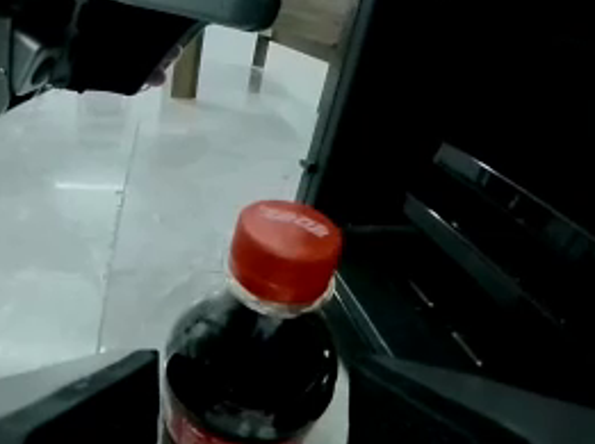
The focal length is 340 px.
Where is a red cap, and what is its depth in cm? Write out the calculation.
Pixel: (283, 253)
Opposite edges: (232, 244), (336, 270)
Apparent span = sqrt((336 - 232)^2 + (270 - 244)^2) = 107 px
Real span: about 3.0 cm
Distance from the camera = focal length * real span / apparent span = 340 * 3.0 / 107 = 9.5 cm
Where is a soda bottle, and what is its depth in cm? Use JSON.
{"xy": [242, 413], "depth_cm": 8.8}
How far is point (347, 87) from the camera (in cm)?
23.4
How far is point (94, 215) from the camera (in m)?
0.350
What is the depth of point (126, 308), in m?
0.252
